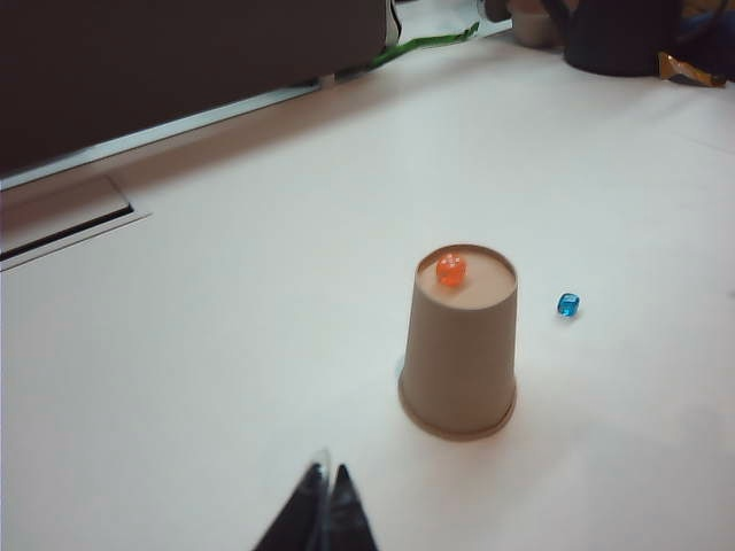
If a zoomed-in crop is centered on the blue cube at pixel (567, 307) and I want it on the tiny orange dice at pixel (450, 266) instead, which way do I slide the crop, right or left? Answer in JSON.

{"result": "left"}

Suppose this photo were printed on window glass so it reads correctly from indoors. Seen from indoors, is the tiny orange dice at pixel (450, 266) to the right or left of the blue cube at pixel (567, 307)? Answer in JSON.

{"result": "left"}

